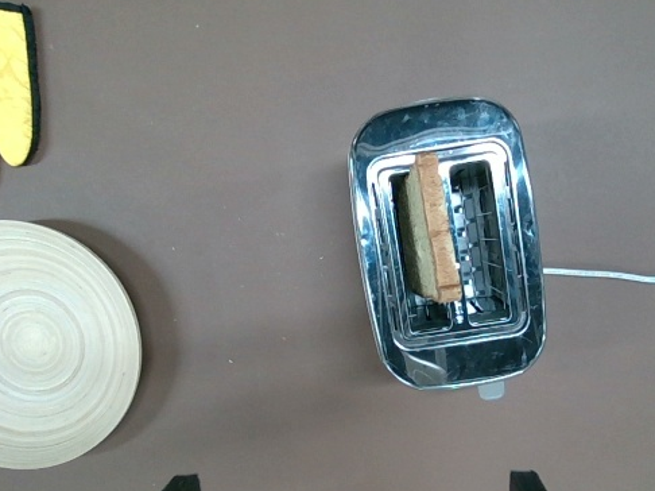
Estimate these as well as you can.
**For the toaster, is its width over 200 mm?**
No.

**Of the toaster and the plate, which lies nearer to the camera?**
toaster

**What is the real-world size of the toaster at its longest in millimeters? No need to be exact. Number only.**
246

